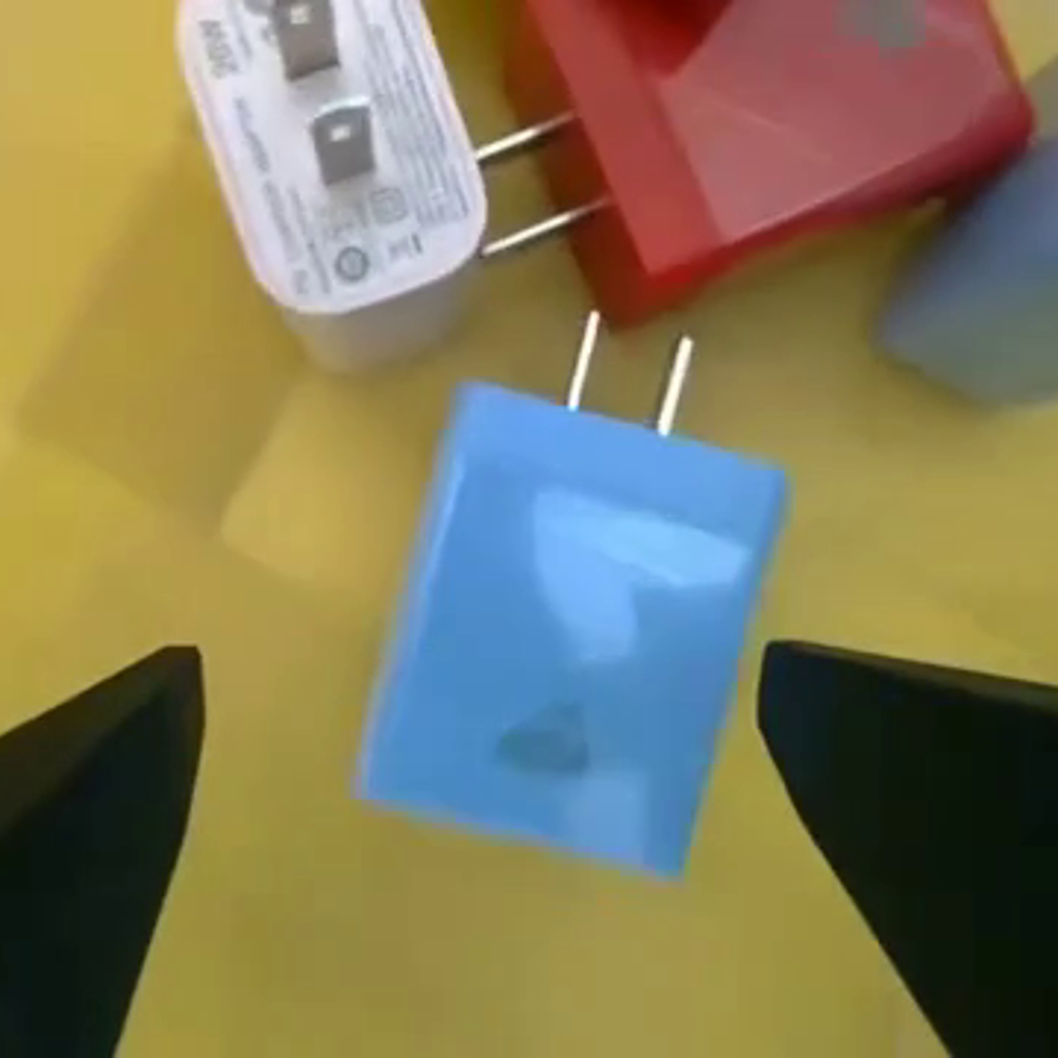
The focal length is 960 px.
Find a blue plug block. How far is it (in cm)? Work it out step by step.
Pixel: (571, 636)
Edges: (516, 837), (629, 423)
Size in pixels = sqrt((629 - 516)**2 + (837 - 423)**2) = 429 px
True size ~ 5.4 cm
Distance = focal length * true size / size in pixels = 960 * 5.4 / 429 = 12.1 cm
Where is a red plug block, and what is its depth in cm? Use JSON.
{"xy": [780, 124], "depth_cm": 12.1}
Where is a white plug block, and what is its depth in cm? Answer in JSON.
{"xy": [324, 171], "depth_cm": 10.5}
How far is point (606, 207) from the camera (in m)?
0.125
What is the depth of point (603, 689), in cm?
11.9
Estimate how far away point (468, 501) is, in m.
0.119
